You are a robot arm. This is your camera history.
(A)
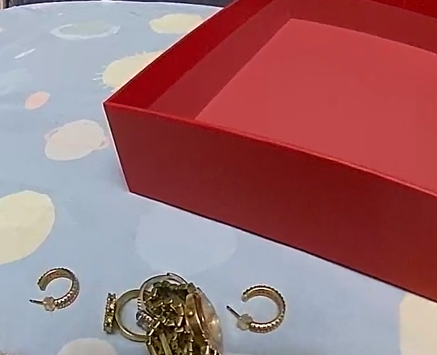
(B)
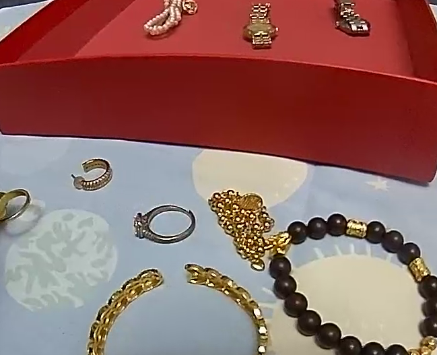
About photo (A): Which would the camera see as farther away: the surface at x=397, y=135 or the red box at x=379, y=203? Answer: the surface at x=397, y=135
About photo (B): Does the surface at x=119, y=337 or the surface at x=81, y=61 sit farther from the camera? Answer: the surface at x=81, y=61
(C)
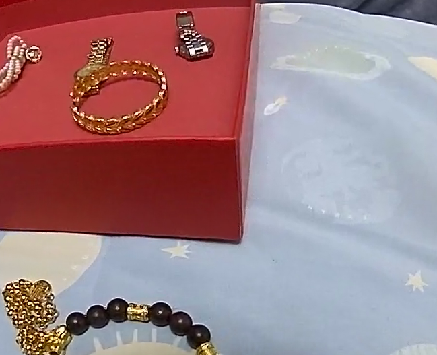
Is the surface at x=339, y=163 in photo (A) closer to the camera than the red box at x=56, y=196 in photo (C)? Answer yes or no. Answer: yes
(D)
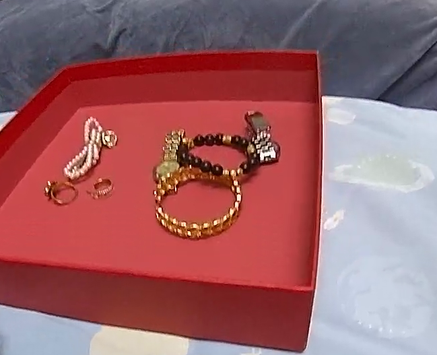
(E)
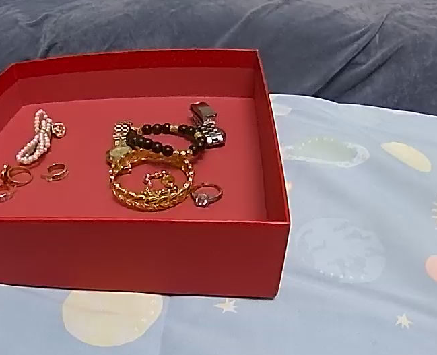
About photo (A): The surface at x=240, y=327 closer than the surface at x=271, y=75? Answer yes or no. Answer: yes
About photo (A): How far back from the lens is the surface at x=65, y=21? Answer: 389 mm
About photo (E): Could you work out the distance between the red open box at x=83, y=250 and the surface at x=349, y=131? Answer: 246 mm
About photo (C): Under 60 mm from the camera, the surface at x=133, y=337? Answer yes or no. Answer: no
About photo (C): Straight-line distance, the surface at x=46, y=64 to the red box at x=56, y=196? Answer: 178 mm
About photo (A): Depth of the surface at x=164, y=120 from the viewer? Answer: 150 mm
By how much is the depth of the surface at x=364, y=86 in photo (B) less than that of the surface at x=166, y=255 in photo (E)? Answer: 37 mm
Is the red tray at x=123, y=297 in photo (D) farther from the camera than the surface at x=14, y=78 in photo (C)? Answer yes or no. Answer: no
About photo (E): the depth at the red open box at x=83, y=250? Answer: 186 mm
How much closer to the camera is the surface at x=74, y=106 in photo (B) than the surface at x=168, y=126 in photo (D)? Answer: 155 mm
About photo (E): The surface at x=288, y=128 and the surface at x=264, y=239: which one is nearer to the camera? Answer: the surface at x=264, y=239
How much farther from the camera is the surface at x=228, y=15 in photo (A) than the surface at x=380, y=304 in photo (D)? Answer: 40 mm
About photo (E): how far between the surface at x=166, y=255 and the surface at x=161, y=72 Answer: 238 mm
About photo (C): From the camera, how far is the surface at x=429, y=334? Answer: 127 mm
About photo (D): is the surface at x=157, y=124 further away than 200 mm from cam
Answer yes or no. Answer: yes
